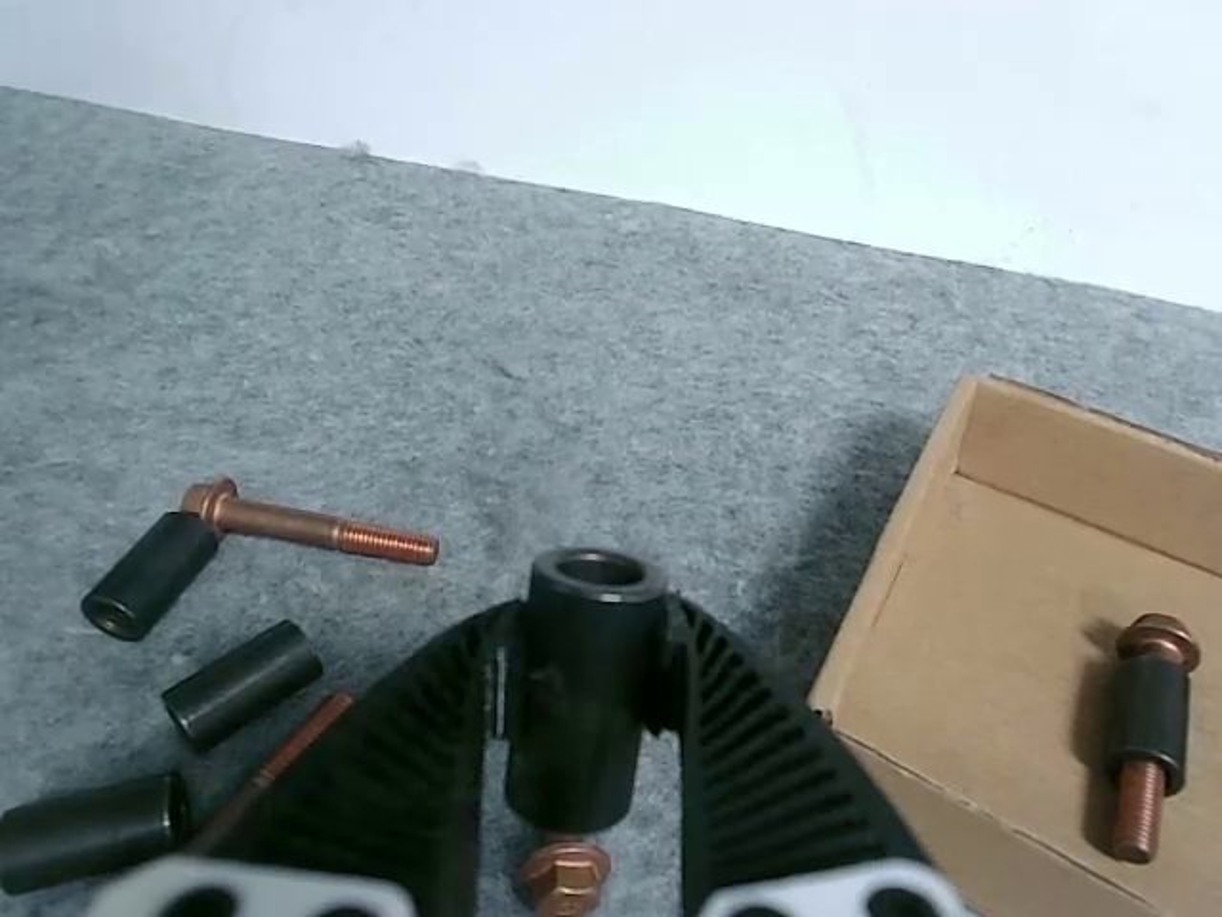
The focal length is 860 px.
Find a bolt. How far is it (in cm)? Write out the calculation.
Pixel: (214, 501)
Edges: (186, 494), (430, 563)
Size in pixels = √((430 − 186)² + (563 − 494)²) = 254 px
Physical size ≈ 7.4 cm
Distance from the camera = focal length × physical size ÷ size in pixels = 860 × 7.4 ÷ 254 = 25.1 cm
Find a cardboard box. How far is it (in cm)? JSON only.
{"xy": [1051, 520], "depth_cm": 29.9}
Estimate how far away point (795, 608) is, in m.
0.26
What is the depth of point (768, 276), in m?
0.41
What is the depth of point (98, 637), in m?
0.23
